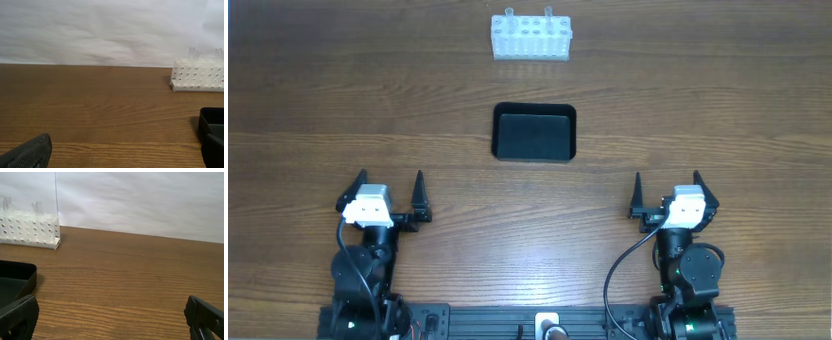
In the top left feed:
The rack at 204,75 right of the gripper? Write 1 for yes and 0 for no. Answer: 1
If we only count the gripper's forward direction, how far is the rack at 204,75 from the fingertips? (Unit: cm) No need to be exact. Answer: 36
